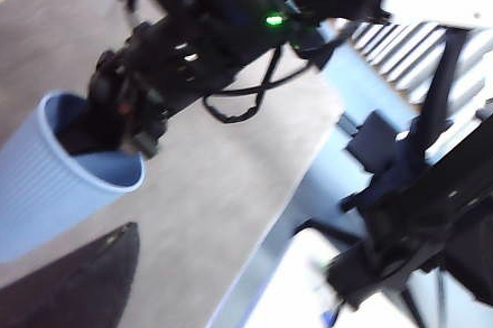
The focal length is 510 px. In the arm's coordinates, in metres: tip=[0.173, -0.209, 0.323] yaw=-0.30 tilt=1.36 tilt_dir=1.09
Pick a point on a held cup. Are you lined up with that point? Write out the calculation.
Held cup: at (38, 189)
Going straight down, the gripper lands: below the picture
Gap right in the picture: about -0.062 m
Gap up in the picture: about 0.157 m
Picture right, in the arm's axes = (cos(yaw), sin(yaw)) = (cos(-0.30), sin(-0.30)) = (0.955, -0.296)
Picture up, in the arm's axes = (-sin(yaw), cos(yaw)) = (0.296, 0.955)
Move = gap right * picture right + gap up * picture up = -0.062 * (0.955, -0.296) + 0.157 * (0.296, 0.955) = (-0.013, 0.168) m
Target = tip + move = (0.173, -0.209) + (-0.013, 0.168) = (0.160, -0.041) m
Distance to move = sqrt((-0.013)^2 + 0.168^2) = 0.169 m
Lined up (within 0.02 m)? 0.169 >= 0.02, so no
